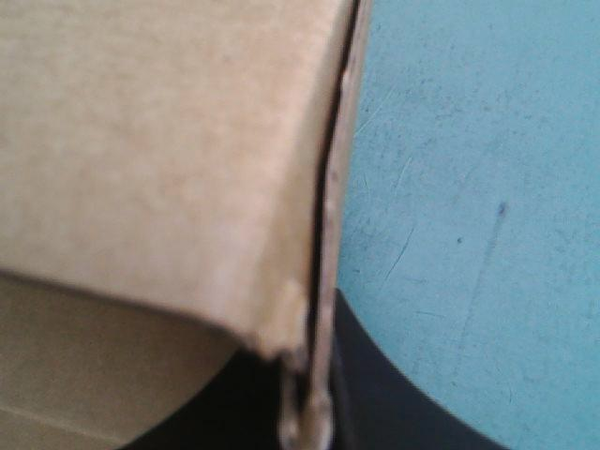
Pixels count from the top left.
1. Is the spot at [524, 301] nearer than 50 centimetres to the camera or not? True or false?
True.
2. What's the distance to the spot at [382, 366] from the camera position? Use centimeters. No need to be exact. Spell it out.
Eight centimetres.
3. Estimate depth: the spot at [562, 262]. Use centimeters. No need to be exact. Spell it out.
Thirty-one centimetres.
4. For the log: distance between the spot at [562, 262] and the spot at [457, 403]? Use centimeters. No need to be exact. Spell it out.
Twelve centimetres.
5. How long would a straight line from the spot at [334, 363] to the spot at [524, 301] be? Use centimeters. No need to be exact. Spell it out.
Twenty-seven centimetres.
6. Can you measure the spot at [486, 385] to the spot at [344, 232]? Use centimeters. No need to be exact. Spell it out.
Thirteen centimetres.
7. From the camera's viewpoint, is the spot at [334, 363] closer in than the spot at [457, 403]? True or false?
True.
